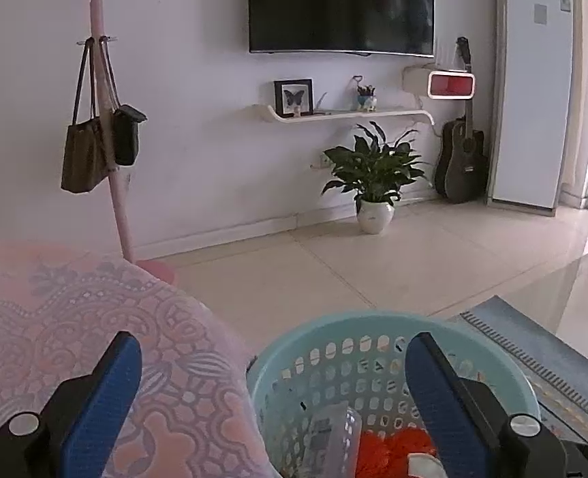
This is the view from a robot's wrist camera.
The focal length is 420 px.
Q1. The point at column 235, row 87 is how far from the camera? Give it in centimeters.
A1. 174.8 centimeters from the camera.

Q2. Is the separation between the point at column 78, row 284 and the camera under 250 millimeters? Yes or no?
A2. No.

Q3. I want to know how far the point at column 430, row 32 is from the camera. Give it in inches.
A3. It's 79.9 inches away.

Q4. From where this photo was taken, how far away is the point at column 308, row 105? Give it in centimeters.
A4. Maybe 192.4 centimeters.

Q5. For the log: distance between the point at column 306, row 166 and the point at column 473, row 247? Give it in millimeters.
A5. It comes to 930 millimeters.

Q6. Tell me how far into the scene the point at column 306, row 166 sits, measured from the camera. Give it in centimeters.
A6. The depth is 205.7 centimeters.

